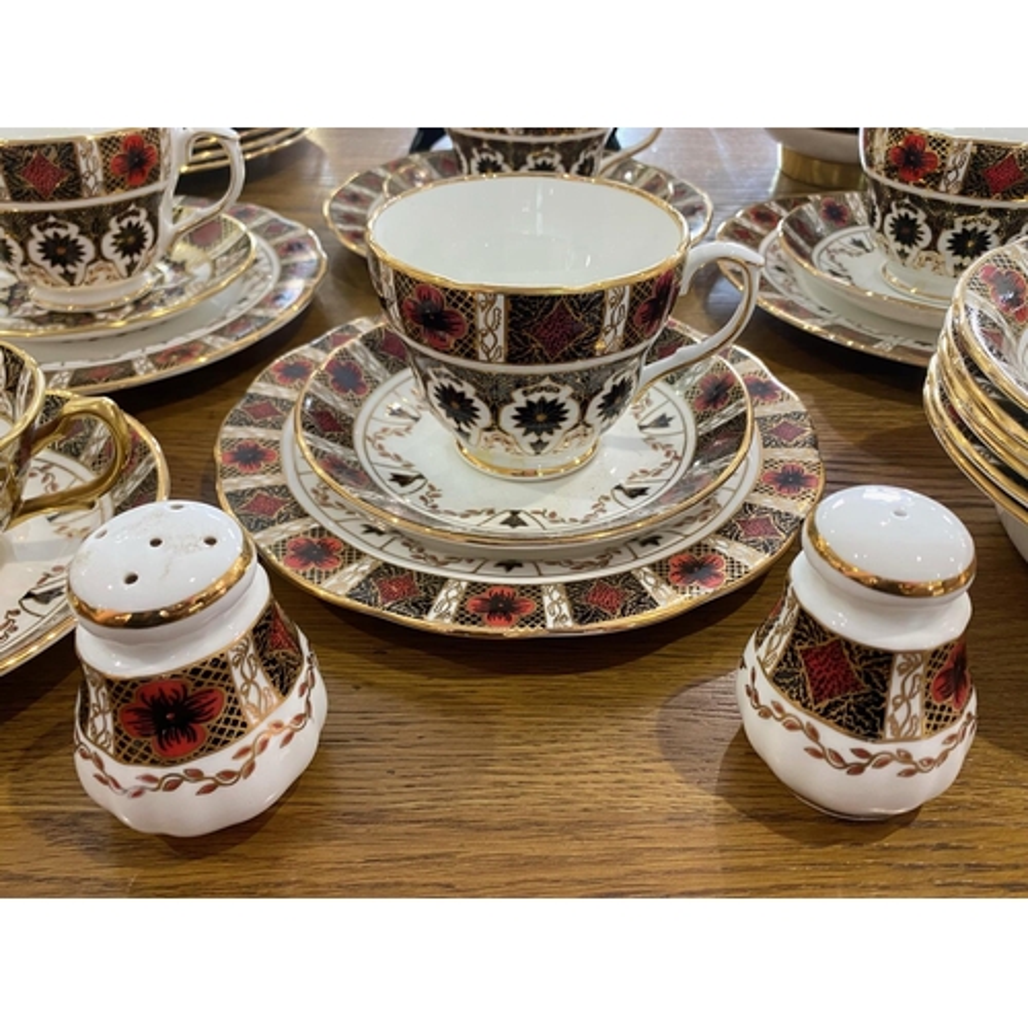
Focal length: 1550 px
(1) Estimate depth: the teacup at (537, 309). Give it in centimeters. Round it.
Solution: 40 centimeters
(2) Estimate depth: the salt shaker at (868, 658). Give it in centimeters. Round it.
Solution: 34 centimeters
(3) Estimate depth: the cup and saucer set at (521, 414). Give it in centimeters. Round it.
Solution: 42 centimeters
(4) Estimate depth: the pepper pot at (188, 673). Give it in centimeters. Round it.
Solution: 34 centimeters
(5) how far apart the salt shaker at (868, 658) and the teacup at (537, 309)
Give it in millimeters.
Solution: 123 millimeters
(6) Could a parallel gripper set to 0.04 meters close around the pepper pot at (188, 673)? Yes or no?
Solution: no
